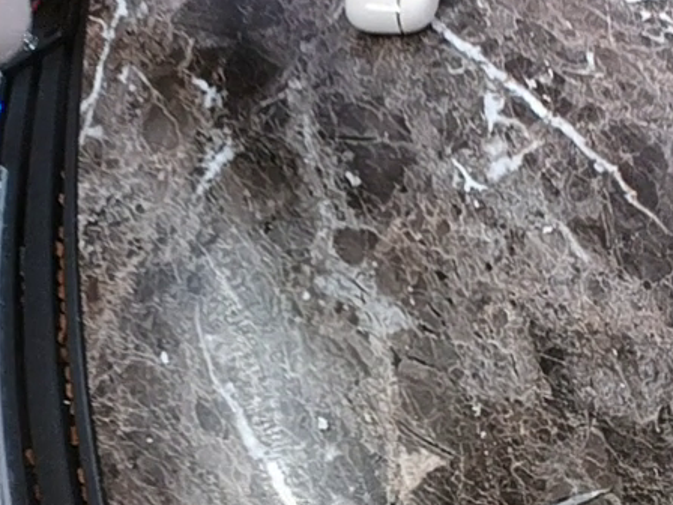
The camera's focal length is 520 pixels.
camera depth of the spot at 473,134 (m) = 0.202
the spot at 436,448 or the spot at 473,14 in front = spot at 436,448
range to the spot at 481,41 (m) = 0.220
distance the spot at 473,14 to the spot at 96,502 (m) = 0.279
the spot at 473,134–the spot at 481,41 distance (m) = 0.055
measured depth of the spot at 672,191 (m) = 0.170
